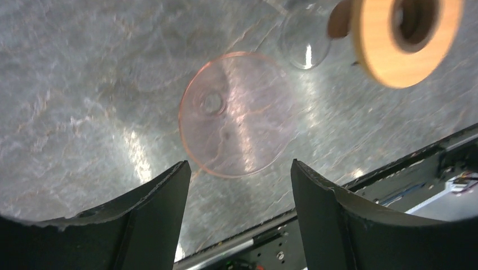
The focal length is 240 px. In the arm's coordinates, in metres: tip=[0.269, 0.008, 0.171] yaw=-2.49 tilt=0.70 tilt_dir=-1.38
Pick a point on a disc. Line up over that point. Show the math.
Disc: pixel (238, 130)
Where the gripper would land: (192, 118)
Error right in the image: about 0.060 m
Error up in the image: about -0.022 m
Image right, in the arm's axes = (cos(yaw), sin(yaw)) = (cos(-2.49), sin(-2.49)) = (-0.795, -0.606)
Image up, in the arm's axes = (-sin(yaw), cos(yaw)) = (0.606, -0.795)
Move = error right * image right + error up * image up = 0.060 * (-0.795, -0.606) + (-0.022) * (0.606, -0.795) = (-0.061, -0.019) m
New position = tip + move = (0.269, 0.008) + (-0.061, -0.019) = (0.208, -0.011) m
Distance to move = sqrt((-0.061)^2 + (-0.019)^2) = 0.064 m
Lined up to begin with (within 0.02 m)? 0.064 >= 0.02, so no
